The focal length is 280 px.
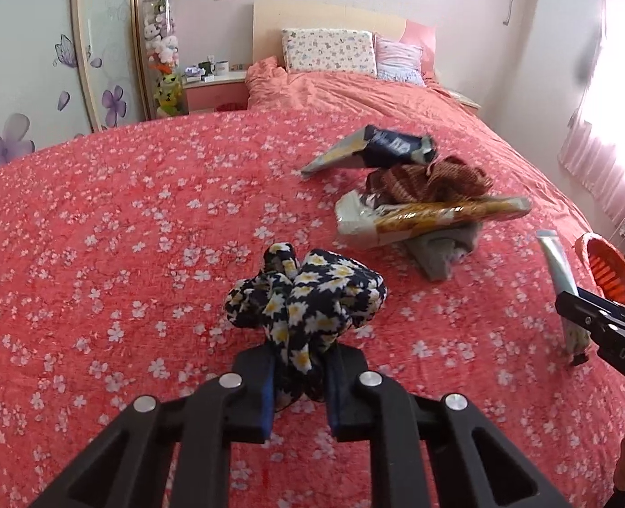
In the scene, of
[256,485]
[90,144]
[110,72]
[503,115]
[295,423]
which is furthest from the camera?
[503,115]

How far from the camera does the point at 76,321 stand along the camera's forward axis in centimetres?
12.6

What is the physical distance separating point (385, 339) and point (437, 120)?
4.681ft

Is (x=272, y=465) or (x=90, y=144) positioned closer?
(x=272, y=465)

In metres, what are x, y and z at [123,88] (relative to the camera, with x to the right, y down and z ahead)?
(-1.184, -1.069, 1.253)

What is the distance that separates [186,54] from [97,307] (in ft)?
6.919

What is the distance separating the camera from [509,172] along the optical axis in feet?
1.098

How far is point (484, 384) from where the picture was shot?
0.130 m

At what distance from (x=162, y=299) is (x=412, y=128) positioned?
39.6 cm

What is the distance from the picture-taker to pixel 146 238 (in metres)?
0.178

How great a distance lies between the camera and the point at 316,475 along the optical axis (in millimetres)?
96

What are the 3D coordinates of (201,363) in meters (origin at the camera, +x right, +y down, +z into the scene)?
(-0.056, 0.056, 0.127)

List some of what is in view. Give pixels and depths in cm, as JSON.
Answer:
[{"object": "dark blue wrapper", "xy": [375, 148], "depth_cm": 19.7}, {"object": "grey cloth", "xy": [444, 248], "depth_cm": 17.2}, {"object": "gold-and-white foil wrapper", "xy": [430, 217], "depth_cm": 15.1}, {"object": "coral floral bedspread", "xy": [96, 245], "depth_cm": 17.0}]

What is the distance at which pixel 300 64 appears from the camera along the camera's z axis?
1.498m

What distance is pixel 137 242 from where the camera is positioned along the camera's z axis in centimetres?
17.5

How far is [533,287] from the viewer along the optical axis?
186 millimetres

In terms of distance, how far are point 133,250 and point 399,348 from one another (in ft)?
0.609

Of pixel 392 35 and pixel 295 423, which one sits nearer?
pixel 295 423
